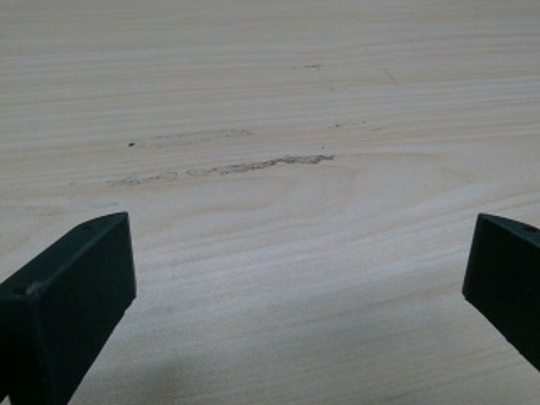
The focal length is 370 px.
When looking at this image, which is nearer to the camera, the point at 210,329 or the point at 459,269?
the point at 210,329

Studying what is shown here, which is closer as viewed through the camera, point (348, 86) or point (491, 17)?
point (348, 86)

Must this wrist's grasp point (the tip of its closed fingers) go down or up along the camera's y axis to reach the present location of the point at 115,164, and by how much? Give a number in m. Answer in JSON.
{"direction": "up", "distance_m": 0.025}

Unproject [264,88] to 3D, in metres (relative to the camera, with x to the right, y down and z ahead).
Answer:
(-0.003, -0.065, 0.209)

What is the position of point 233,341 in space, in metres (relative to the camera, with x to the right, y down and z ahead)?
(-0.012, 0.044, 0.116)

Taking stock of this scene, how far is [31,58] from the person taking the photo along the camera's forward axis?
0.22m

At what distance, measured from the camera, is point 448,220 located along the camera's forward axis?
153 millimetres

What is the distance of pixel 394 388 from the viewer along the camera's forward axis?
0.11 meters

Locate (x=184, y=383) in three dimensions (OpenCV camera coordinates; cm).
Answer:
(-2.5, 5.3, 10.7)

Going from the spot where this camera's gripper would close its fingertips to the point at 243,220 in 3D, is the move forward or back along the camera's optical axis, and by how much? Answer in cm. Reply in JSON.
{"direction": "forward", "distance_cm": 3.4}

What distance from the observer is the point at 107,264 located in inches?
3.05

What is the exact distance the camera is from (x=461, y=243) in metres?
0.15

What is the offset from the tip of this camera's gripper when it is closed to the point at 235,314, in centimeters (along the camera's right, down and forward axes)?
(-2.0, 3.0, 0.8)

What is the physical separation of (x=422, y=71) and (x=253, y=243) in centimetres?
16.9

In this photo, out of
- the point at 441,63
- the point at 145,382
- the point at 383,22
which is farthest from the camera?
the point at 383,22

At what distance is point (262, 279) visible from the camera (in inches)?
5.14

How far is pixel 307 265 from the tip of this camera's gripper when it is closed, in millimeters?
28

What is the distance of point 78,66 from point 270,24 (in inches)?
5.22

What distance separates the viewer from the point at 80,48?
228mm

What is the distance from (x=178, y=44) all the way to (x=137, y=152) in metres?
0.10

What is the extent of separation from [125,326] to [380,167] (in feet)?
0.41

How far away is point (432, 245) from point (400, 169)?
4.2 cm

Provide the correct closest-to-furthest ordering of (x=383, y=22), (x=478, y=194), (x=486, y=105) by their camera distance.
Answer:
(x=478, y=194) < (x=486, y=105) < (x=383, y=22)

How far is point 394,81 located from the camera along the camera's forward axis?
0.727ft

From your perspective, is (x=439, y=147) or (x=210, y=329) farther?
(x=439, y=147)

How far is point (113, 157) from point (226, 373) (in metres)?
0.11

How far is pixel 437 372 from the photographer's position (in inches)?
4.46
